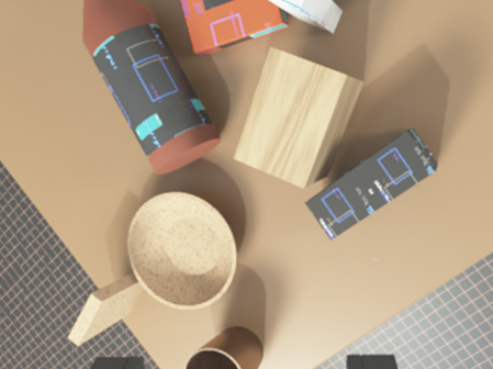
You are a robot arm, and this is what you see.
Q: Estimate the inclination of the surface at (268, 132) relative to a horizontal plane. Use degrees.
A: 0 deg
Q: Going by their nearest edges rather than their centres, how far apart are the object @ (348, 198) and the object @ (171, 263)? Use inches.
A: 4 inches
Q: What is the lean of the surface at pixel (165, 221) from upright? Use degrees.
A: 55 deg
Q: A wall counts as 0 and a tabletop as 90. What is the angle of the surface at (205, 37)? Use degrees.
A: 90 deg
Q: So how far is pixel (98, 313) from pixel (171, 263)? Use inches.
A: 4 inches
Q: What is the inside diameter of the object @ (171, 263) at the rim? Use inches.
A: 4 inches
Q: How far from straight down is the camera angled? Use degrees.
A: 22 deg
